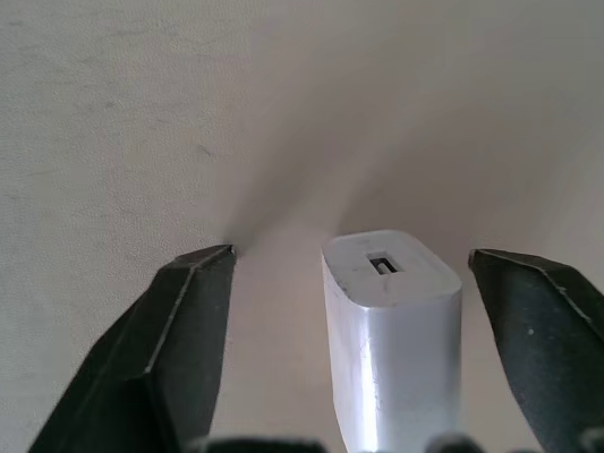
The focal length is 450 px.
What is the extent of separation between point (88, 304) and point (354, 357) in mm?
69

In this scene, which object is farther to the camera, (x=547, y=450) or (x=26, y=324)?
(x=26, y=324)

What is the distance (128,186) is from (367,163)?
0.059 m

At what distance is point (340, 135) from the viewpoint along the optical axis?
111 mm

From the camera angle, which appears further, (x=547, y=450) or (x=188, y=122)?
(x=188, y=122)

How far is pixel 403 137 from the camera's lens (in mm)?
113

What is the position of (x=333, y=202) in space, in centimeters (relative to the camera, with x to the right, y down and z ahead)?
(0.8, -0.6, 11.5)

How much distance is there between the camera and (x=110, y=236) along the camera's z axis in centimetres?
10.9

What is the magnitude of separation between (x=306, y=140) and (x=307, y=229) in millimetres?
23

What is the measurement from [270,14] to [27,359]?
104 millimetres

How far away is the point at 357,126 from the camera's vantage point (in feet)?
0.363

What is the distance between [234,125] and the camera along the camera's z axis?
0.107 m

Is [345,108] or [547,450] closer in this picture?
[547,450]

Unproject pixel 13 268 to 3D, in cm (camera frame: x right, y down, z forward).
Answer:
(-6.9, 1.0, 10.9)

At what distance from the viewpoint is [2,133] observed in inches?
3.98

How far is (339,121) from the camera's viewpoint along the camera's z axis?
110 mm

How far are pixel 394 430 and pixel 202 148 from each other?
0.074 metres

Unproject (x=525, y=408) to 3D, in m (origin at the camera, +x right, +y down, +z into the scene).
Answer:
(0.043, 0.035, 0.085)

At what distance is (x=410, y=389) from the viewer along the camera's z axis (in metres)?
0.082

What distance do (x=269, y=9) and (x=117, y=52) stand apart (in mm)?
36

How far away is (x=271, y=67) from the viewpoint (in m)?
0.105
